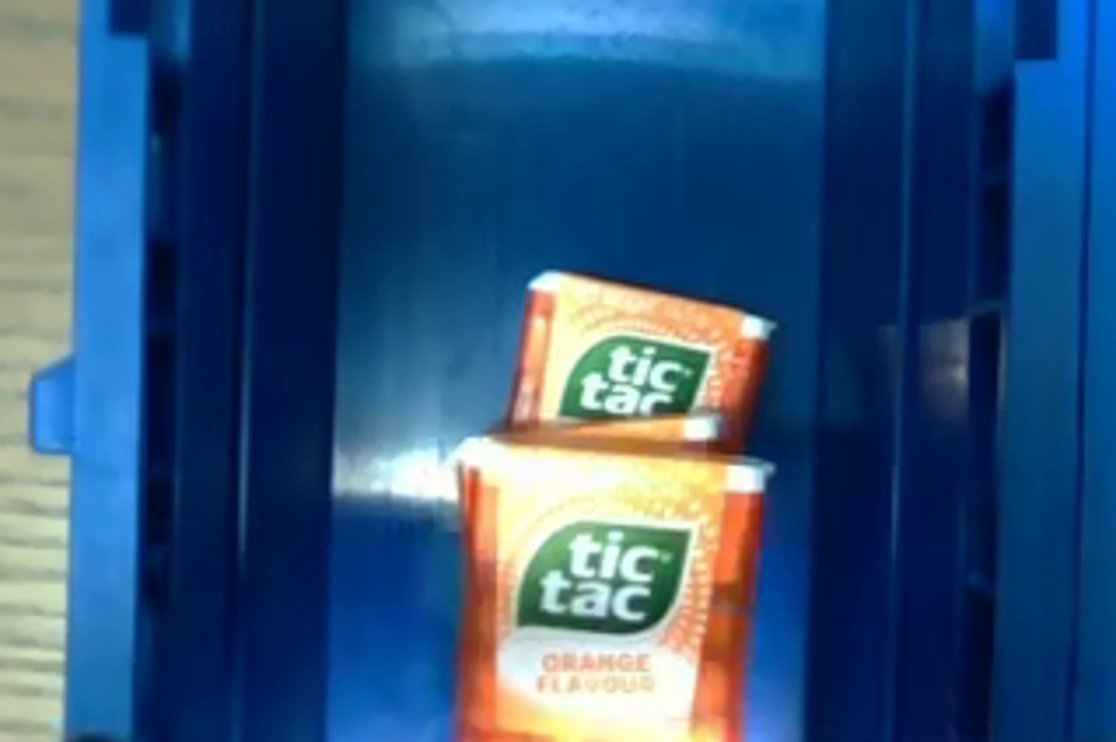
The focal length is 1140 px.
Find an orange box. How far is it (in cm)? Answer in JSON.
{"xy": [606, 530], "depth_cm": 14.5}
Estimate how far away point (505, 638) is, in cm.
14.6
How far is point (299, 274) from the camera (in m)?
0.166
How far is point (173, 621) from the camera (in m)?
0.122
